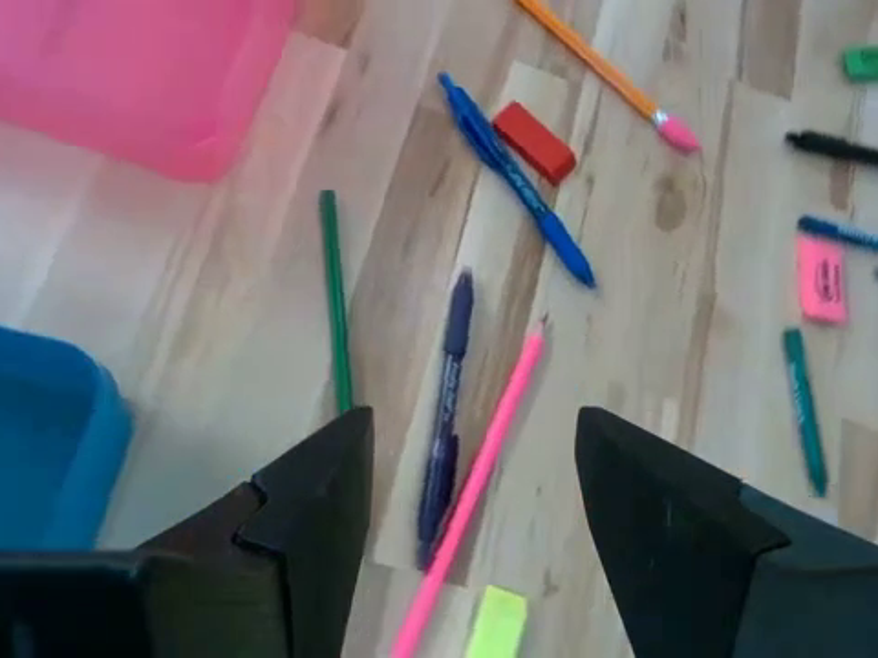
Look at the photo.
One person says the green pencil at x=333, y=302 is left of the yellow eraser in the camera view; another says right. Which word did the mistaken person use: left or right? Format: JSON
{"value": "right"}
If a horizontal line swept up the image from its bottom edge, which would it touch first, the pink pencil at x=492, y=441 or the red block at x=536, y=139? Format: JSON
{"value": "the pink pencil"}
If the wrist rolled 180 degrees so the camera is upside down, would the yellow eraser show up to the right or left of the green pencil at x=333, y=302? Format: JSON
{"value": "left"}
